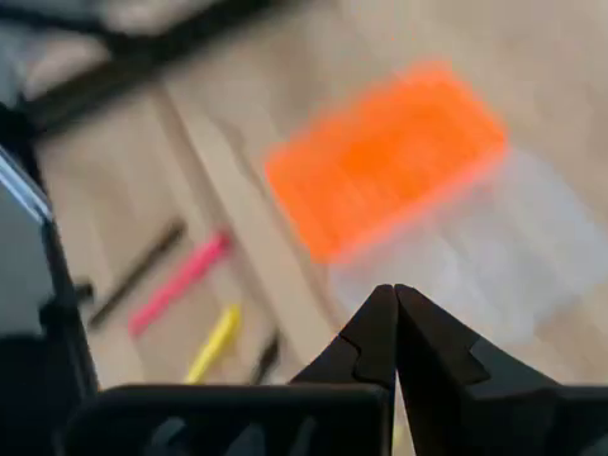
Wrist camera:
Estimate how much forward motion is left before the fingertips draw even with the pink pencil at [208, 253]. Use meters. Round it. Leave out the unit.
0.28
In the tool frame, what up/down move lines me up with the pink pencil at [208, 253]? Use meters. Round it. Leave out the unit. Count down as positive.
0.11
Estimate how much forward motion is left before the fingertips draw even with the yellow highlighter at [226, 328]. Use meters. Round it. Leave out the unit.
0.22
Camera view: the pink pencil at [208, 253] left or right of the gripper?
left
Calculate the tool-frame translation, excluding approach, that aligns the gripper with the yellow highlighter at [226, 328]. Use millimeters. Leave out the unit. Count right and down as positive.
[-127, 160]
